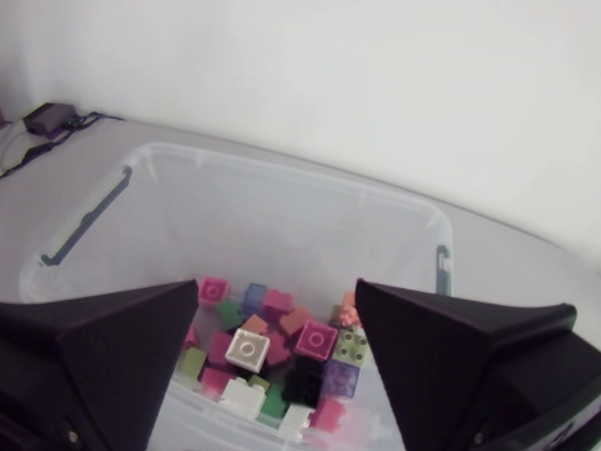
please estimate depth for the spot at pixel <284, 89>
In centimeters, please. Use a full sentence. Measured from the camera, the spot at pixel <284, 89> is 45.9 cm away.
Which is nearer to us in this shot, the spot at pixel <409, 217> or the spot at pixel <442, 138>? Use a full sentence. For the spot at pixel <409, 217> versus the spot at pixel <442, 138>, closer to the camera is the spot at pixel <409, 217>.
Depth to the spot at pixel <343, 190>, please. In centimeters, please. Use a full sentence. The spot at pixel <343, 190> lies at roughly 21.8 cm from the camera.
What's the distance from my viewpoint to the spot at pixel <367, 288>? In centimeters, please. Use a full sentence. The camera is separated from the spot at pixel <367, 288> by 9.9 cm.
What's the z-distance of the spot at pixel <491, 125> from the camera? In centimeters, please. Use a full sentence. The range from the camera to the spot at pixel <491, 125> is 36.1 cm.
